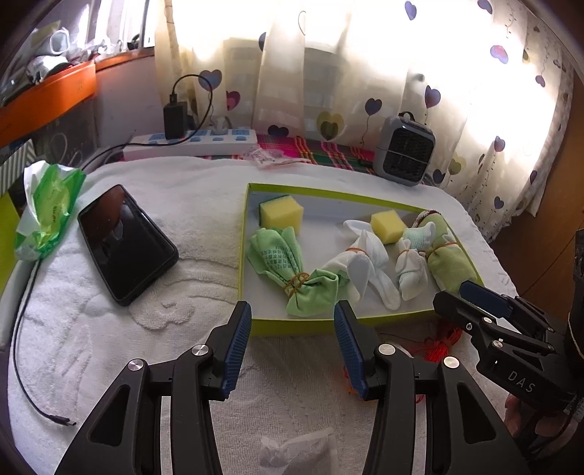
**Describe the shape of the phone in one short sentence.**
It is a flat rectangle with rounded corners.

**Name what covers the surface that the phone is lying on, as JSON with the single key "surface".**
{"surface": "white cloth"}

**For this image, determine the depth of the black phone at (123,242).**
About 174 millimeters.

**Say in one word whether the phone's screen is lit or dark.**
Dark

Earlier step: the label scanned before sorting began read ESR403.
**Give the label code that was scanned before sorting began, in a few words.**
The code was ESR403.

